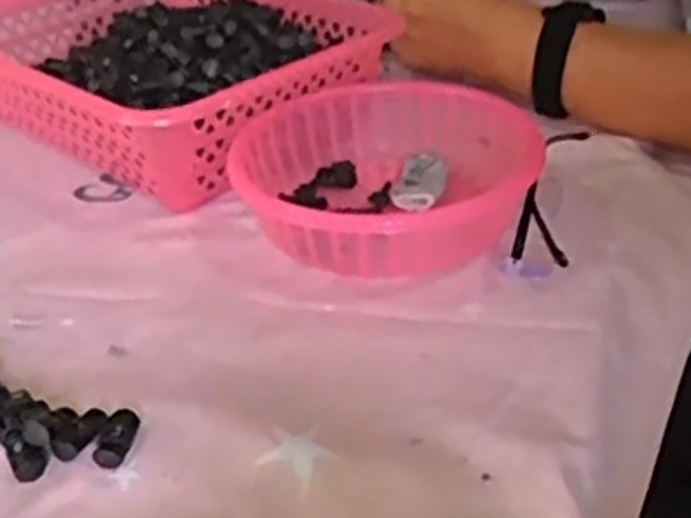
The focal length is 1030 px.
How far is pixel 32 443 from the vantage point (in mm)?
433

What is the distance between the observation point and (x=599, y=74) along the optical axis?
0.643 meters

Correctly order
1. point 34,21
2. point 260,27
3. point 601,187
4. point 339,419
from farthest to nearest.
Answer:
point 34,21 → point 260,27 → point 601,187 → point 339,419

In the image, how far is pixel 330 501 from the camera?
40.7 cm

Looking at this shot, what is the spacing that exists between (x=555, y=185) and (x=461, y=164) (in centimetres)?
6.2

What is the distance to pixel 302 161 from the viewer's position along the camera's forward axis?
632 mm

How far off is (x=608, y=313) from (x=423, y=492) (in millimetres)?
148

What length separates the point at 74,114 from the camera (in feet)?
2.051

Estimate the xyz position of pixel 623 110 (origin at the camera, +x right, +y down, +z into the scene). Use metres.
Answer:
(0.174, -0.093, 0.652)

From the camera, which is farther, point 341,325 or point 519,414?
point 341,325

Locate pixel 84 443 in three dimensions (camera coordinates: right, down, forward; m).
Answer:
(-0.110, 0.078, 0.432)

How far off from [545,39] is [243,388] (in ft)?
1.089

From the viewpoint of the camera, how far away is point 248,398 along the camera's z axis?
1.504 feet

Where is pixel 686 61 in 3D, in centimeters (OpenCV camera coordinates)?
(20.0, -11.5, 61.1)

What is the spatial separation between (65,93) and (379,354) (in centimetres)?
26.7

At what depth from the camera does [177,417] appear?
0.451 meters

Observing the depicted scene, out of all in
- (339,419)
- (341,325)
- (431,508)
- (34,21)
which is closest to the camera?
(431,508)

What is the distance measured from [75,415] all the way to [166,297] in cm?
9.8

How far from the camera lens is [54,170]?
68.0 centimetres

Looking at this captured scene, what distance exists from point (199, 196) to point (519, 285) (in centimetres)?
20.3

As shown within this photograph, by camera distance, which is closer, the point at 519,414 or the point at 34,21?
the point at 519,414

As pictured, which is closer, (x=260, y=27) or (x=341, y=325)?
(x=341, y=325)

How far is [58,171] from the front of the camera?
67.6cm
